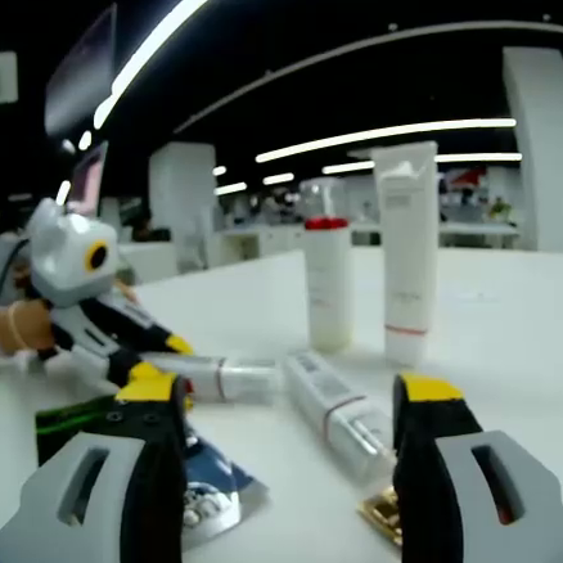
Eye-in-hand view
> if the fingers only open to 0.03m, is the white bottle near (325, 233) narrow enough for them? Yes or no?
No.
> To be horizontally centred in the wrist-camera photo, does the white tube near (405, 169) need to move right or left?
Left.
